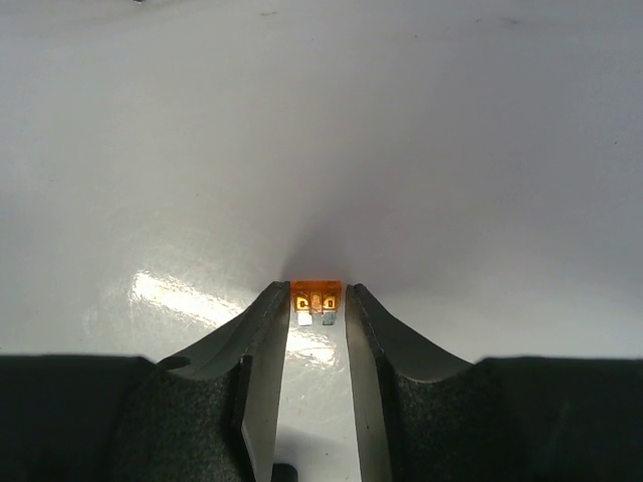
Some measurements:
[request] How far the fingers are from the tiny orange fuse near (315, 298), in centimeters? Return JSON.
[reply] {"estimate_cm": 0.4}
